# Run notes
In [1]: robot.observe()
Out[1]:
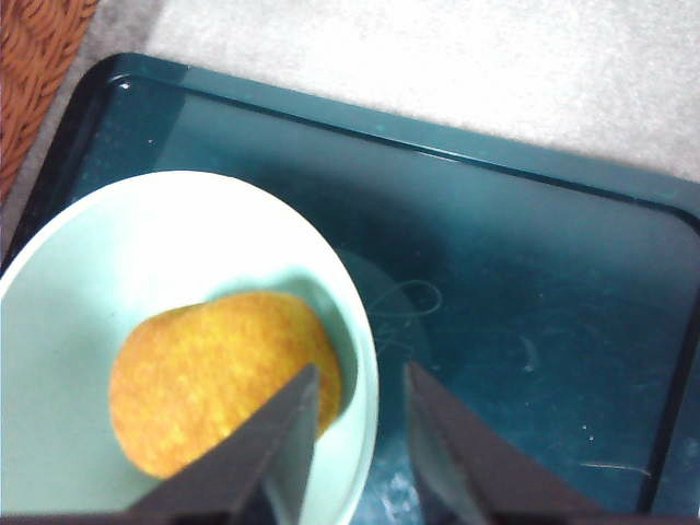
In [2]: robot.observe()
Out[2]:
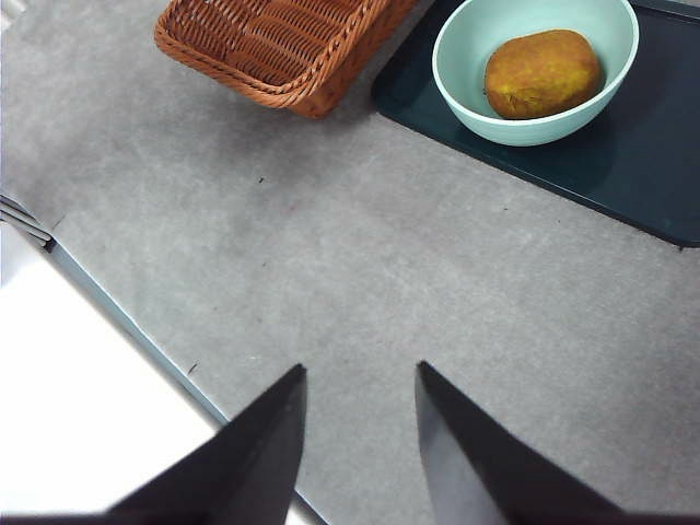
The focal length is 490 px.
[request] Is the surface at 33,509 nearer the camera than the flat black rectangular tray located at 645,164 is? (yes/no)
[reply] no
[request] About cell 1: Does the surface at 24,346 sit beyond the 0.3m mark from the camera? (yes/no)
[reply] no
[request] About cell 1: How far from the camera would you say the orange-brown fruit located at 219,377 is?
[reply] around 0.136m
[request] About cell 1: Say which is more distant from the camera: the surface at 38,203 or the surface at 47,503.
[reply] the surface at 38,203
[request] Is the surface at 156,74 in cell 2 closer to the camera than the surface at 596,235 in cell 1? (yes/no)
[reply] no
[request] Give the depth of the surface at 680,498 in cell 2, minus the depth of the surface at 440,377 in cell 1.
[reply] 0.078m
